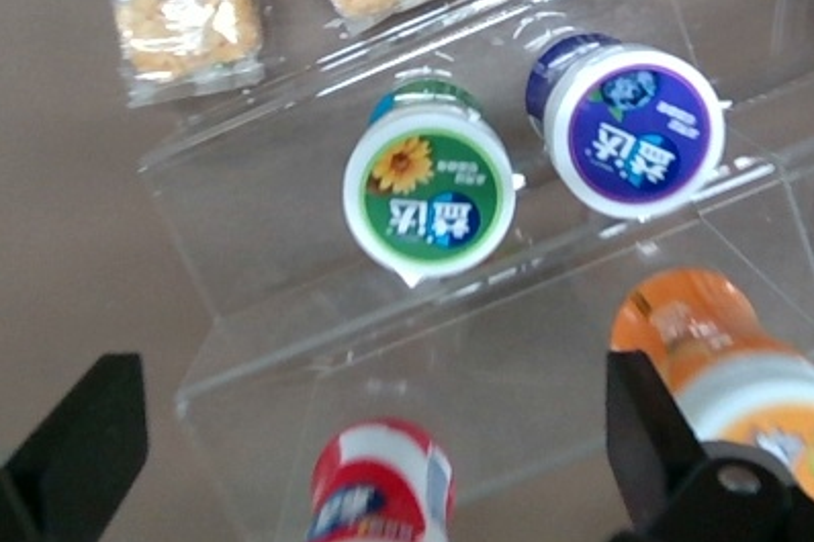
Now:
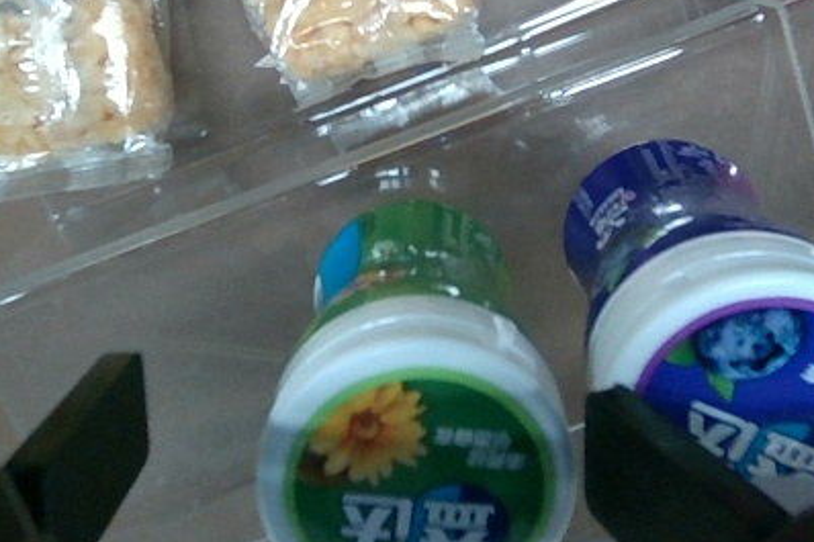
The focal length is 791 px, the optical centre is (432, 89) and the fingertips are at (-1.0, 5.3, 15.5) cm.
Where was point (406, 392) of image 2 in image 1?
[421, 142]
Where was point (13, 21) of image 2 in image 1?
out of view
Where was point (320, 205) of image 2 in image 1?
[367, 89]
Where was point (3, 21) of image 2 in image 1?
out of view
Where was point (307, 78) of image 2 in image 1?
[355, 15]
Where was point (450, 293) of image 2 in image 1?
[447, 102]
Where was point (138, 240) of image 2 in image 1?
[252, 114]
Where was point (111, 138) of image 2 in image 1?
[224, 58]
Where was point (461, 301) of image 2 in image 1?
[452, 105]
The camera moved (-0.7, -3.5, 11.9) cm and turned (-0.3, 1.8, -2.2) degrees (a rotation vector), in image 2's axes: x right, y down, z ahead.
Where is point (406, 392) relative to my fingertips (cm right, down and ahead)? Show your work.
Match in image 1: (421, 142)
Lens distortion: small
Corrected for the turn = (421, 142) rotated by (0.3, -1.8, 2.2) degrees = (394, 137)
Shift in y = 137 − 392 = -255 px
Pixels from centre = 137 − 89 = 48 px
Depth = (focal length × move down − pixels from centre × move ahead) / shift = (791 × (-3.5) − 48 × 11.9) / (-255) = (-2768.5 − 571.2) / (-255) = -3339.7 / (-255) = 13.1 cm
Right of the camera = (x − centre x) × depth / focal length = (406 − 432) × 13.1 / 791 = -0.4 cm
Down from the camera = (y − centre y) × depth / focal length = (392 − 89) × 13.1 / 791 = 5.0 cm
From the fingertips = (right, down, depth) − fingertips = (-0.4, 5.0, 13.1) − (-1.0, 5.3, 15.5) = (0.6, -0.3, -2.4) cm
Between the fingers? yes
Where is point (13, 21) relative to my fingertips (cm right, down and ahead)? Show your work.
Match in image 1: out of view, so can't triangulate
Depth ≈ 23.8 cm
Right of the camera = (x − centre x) × depth / focal length = (13 − 432) × 23.8 / 791 = -12.6 cm
Down from the camera = (y − centre y) × depth / focal length = (21 − 89) × 23.8 / 791 = -2.0 cm
From the fingertips = (right, down, depth) − fingertips = (-12.6, -2.0, 23.8) − (-1.0, 5.3, 15.5) = (-11.6, -7.3, 8.3) cm
Between the fingers? no
